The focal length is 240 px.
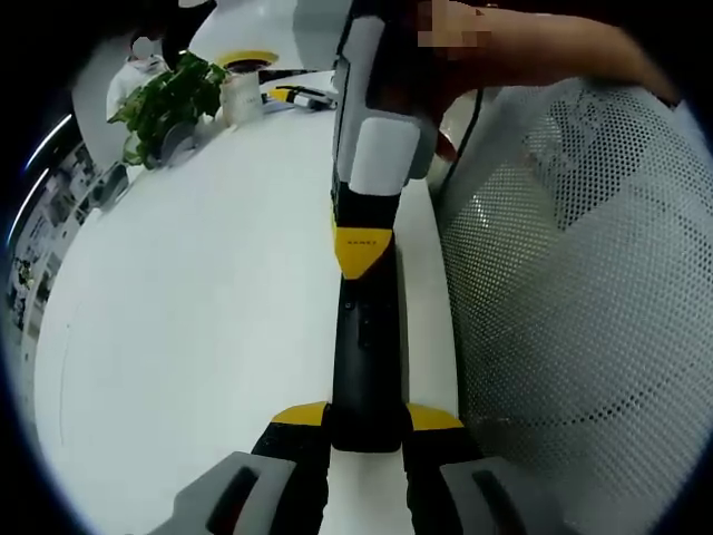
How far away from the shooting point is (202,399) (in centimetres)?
12.0

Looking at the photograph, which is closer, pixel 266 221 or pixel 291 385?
pixel 291 385

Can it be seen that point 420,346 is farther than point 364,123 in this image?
Yes

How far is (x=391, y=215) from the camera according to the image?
0.10 meters

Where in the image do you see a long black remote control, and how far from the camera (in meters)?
(362, 368), 0.128 meters

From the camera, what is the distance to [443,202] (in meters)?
0.21

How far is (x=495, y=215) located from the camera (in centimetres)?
15.0

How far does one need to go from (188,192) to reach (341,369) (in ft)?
1.10

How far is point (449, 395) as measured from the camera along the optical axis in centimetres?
12.6

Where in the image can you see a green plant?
(167, 100)

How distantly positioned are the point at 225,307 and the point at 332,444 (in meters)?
0.13

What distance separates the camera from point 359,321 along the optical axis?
142 mm

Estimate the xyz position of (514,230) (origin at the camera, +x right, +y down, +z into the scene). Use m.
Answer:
(0.097, -0.037, 0.133)

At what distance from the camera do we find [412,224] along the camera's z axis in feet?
0.65

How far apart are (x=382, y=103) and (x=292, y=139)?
32.5cm

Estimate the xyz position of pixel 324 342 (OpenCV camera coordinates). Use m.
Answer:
(-0.028, 0.036, 0.145)

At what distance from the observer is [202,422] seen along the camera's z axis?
11.1 cm

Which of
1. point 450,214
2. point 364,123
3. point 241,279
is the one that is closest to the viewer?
point 364,123

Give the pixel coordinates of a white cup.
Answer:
(241, 98)

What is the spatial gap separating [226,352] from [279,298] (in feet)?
0.19
